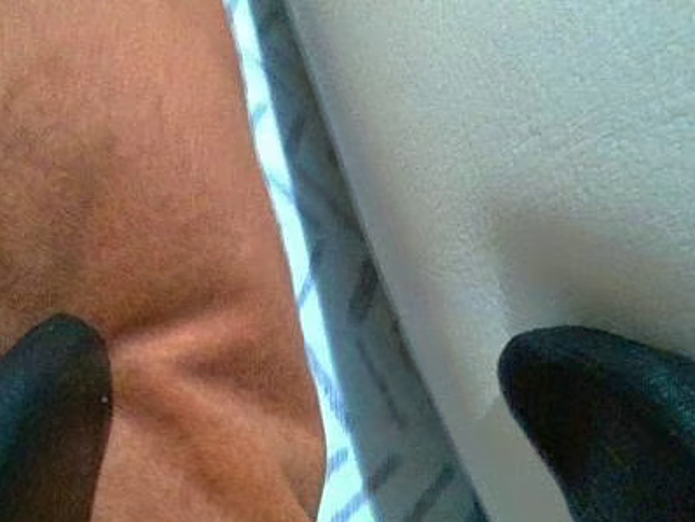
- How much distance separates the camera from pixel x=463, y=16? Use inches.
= 4.8
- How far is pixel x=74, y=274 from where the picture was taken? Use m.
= 0.105
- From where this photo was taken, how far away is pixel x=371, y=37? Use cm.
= 15.1
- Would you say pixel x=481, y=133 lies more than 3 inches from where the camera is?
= yes
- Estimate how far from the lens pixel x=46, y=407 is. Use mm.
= 73
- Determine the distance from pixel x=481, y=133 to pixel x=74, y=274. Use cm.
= 6.9
